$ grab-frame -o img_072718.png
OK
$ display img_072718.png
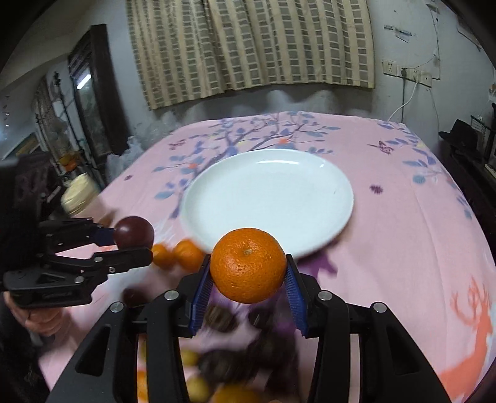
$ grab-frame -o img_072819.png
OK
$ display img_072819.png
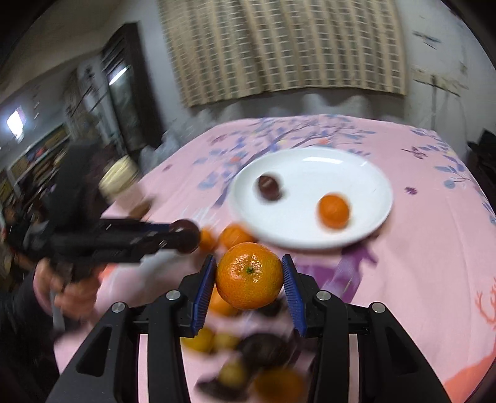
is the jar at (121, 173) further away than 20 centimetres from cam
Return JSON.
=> {"answer": true}
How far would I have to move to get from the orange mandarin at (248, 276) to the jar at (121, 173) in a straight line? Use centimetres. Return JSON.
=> {"answer_cm": 34.6}
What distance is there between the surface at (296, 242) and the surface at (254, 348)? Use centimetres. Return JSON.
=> {"answer_cm": 11.4}
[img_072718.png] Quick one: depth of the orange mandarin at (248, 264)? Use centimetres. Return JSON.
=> {"answer_cm": 9.6}
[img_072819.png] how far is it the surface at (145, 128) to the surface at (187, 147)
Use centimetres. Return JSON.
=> {"answer_cm": 109.0}
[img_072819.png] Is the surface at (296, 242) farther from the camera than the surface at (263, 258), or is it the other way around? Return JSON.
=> {"answer": "surface at (296, 242)"}
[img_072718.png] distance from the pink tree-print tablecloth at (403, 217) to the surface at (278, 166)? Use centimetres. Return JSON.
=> {"answer_cm": 24.1}
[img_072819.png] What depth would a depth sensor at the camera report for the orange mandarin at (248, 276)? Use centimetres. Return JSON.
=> {"answer_cm": 10.3}
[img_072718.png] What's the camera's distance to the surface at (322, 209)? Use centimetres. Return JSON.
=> {"answer_cm": 26.5}
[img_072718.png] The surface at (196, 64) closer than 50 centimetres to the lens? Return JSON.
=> {"answer": false}
